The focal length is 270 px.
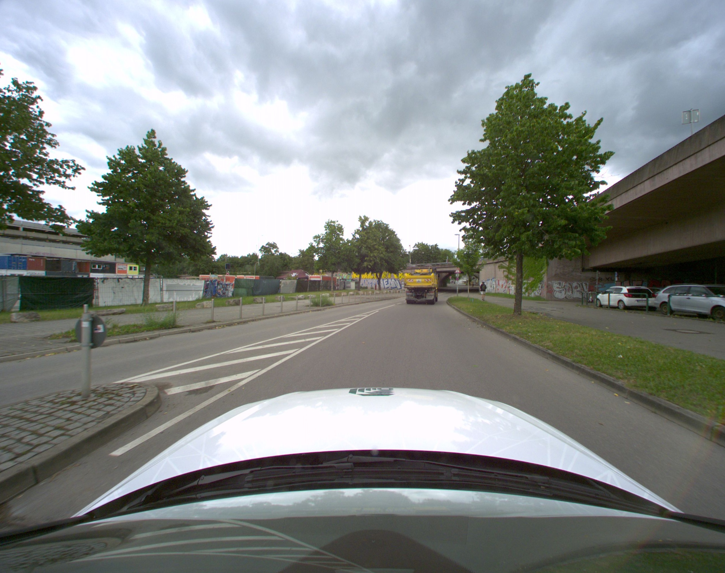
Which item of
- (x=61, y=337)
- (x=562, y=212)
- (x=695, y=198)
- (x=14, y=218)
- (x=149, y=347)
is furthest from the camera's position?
(x=695, y=198)

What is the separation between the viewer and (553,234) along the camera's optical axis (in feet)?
32.4

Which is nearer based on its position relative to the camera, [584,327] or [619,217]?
[584,327]

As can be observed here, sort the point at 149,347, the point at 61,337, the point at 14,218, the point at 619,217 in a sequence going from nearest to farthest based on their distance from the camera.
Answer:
the point at 149,347 < the point at 61,337 < the point at 14,218 < the point at 619,217

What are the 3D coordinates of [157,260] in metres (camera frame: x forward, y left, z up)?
(15.32, 11.89, 1.33)

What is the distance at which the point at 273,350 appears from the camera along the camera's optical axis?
6.53 metres

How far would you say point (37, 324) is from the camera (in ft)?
31.0

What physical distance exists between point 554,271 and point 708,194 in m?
14.4

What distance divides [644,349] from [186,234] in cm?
1972

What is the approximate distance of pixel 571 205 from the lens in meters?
8.66

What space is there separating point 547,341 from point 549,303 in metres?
20.4

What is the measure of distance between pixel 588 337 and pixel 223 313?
14984 millimetres

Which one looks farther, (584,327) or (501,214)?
(501,214)

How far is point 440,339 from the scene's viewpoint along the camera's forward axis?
781 cm

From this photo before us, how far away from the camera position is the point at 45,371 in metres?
4.74

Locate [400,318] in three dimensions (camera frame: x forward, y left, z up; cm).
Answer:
(1342, -166, -163)

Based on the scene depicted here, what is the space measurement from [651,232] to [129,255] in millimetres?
33921

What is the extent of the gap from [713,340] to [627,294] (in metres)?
11.6

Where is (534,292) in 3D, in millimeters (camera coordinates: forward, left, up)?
(31775, -19522, -878)

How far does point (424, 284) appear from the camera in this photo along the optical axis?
22.8m

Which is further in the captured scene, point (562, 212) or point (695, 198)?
point (695, 198)

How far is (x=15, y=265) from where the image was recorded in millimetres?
52023

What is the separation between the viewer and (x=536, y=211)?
8840 mm
